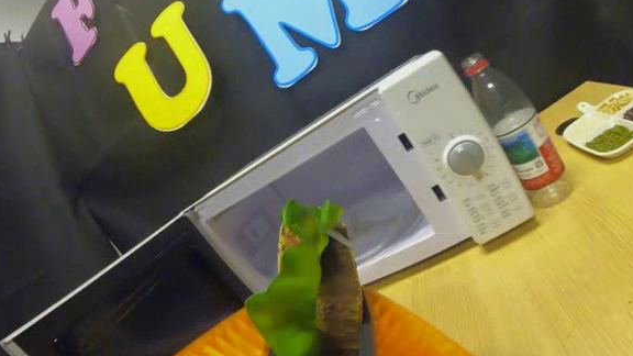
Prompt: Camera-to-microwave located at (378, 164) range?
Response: Approx. 17.3 in.

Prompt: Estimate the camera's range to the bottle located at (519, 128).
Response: Approx. 13.7 in.

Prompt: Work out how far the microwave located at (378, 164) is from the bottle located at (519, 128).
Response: Approx. 7.0 in.

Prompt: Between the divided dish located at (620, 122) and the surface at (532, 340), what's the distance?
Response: Approx. 14.6 in.

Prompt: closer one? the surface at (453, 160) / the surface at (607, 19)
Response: The surface at (453, 160).

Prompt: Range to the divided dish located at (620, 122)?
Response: Approx. 14.3 in.

